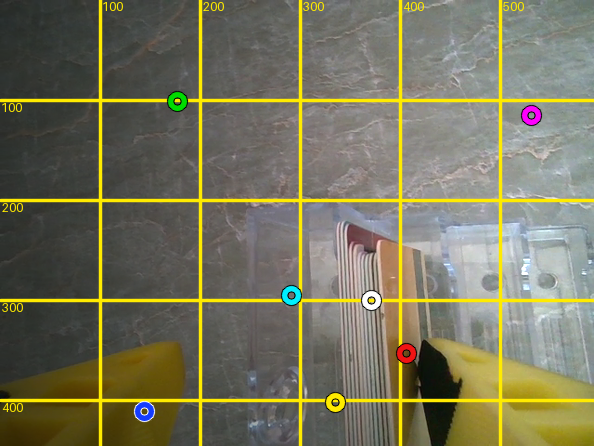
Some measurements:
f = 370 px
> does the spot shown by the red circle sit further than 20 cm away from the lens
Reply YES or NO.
NO
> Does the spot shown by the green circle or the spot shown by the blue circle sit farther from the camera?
The spot shown by the green circle
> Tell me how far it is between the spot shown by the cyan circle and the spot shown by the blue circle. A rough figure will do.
Approximately 12 cm
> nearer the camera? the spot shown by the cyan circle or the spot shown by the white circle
The spot shown by the white circle
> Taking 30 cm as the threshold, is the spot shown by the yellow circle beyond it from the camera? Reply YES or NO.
NO
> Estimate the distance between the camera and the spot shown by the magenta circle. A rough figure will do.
Approximately 16 cm
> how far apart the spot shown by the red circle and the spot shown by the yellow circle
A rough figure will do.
Approximately 10 cm
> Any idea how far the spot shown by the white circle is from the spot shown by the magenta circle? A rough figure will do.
Approximately 14 cm
